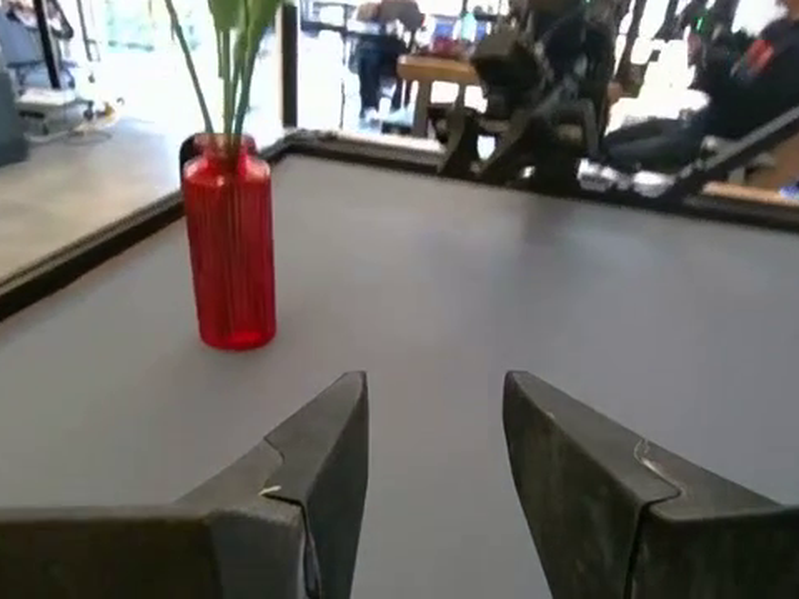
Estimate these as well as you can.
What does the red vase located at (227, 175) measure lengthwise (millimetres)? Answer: Maybe 133 millimetres.
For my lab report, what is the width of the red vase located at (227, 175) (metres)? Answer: 0.049 metres wide.
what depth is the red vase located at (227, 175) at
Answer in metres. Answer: Close to 0.310 metres.
